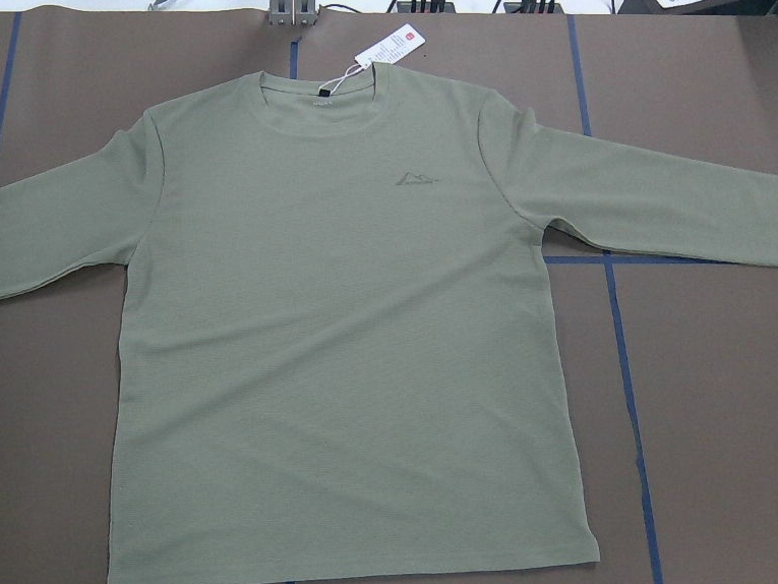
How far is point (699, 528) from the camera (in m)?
0.790
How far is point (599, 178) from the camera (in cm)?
94.0
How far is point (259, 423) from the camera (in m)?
0.823
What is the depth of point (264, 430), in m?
0.820
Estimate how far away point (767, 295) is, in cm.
89.2
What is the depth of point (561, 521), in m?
0.785
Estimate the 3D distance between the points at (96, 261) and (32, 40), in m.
0.383
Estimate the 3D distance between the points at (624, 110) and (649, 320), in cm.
31.7
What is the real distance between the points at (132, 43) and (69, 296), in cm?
40.2
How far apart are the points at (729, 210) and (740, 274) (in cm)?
9.2
